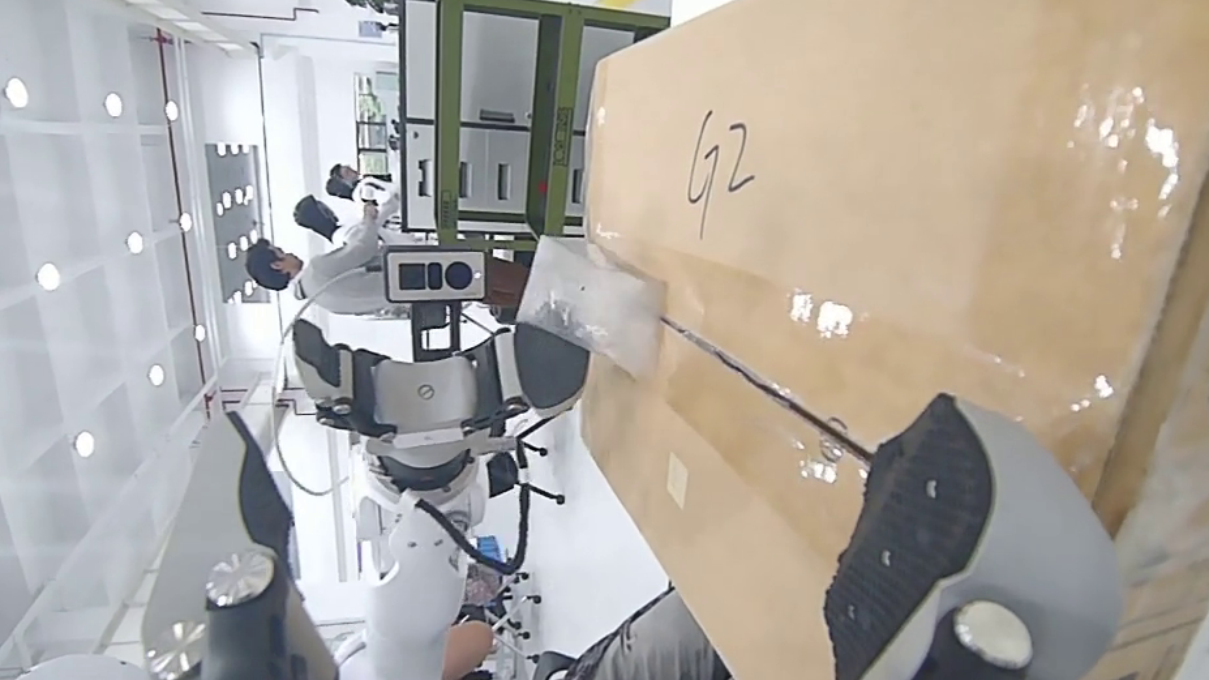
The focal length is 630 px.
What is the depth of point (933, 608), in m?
0.074
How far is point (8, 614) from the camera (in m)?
4.290
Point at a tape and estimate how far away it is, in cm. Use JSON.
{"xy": [600, 308], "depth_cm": 29.7}
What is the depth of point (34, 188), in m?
4.676
